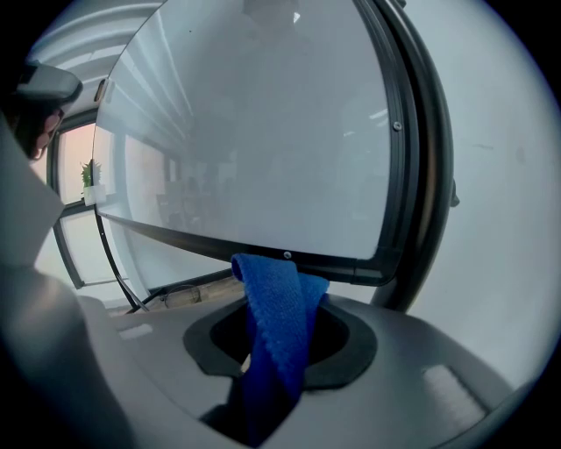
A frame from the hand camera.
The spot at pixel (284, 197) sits 0.086 m from the camera.
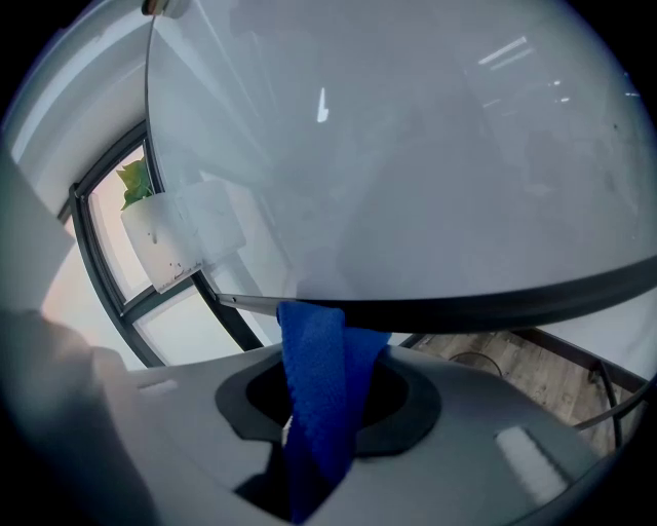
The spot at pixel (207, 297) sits 0.219 m from the camera.
